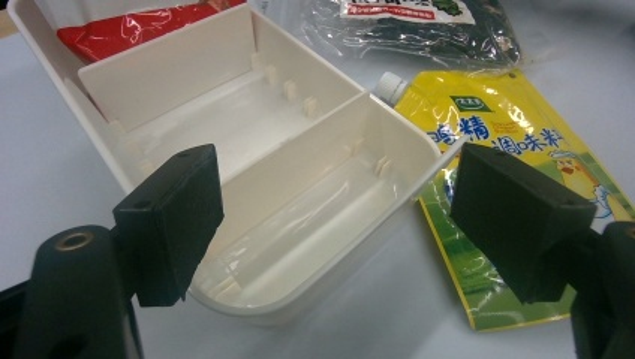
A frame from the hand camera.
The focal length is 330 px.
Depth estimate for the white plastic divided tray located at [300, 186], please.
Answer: 21 centimeters
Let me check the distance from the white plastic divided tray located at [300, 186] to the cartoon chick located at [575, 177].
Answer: 18 centimeters
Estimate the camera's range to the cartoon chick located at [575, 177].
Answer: 22 centimeters
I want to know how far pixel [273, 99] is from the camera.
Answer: 27 centimeters
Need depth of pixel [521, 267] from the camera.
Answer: 8 centimeters
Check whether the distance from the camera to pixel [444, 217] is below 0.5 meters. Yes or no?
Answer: Yes
